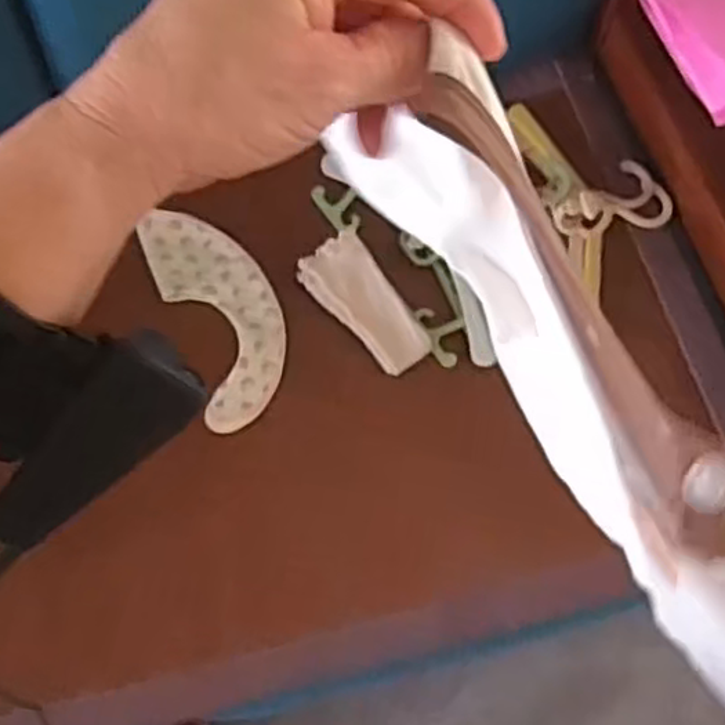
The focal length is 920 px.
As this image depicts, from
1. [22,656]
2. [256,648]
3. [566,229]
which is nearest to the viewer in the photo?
[22,656]

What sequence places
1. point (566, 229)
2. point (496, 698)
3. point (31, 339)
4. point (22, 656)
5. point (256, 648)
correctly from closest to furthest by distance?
point (31, 339)
point (22, 656)
point (256, 648)
point (566, 229)
point (496, 698)

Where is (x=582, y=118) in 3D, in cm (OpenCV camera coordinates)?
(21.7, -24.3, 91.3)

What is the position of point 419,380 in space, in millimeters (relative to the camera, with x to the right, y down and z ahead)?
(48, 15, 807)

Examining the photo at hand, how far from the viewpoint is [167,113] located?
0.747 feet

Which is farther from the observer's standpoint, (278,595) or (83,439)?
(278,595)

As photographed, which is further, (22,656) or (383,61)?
(22,656)

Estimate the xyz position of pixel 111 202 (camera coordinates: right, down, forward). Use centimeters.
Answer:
(-6.5, -4.2, 23.5)

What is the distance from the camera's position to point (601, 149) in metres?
0.903

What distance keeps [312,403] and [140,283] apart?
0.181 m

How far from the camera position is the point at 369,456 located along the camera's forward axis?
2.618 ft

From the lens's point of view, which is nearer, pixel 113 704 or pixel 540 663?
pixel 113 704

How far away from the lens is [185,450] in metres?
0.763

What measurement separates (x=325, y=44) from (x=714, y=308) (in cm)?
68.2

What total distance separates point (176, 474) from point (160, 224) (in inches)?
8.93

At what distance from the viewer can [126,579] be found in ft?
2.414

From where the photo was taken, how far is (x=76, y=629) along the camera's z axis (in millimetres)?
714

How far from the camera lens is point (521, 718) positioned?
1.065 m

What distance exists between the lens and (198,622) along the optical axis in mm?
746

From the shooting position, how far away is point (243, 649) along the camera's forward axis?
0.756m

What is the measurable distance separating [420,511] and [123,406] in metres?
0.568

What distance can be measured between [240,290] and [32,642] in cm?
32.5

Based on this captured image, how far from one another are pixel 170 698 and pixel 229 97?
0.606 metres
